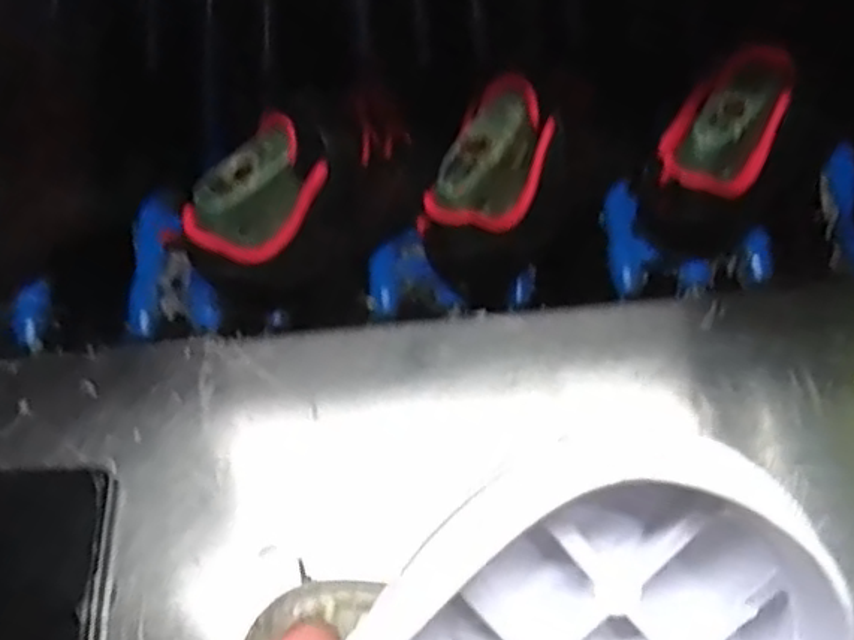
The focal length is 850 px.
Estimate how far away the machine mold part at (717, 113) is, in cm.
44.8
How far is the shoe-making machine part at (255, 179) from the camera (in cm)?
43.7
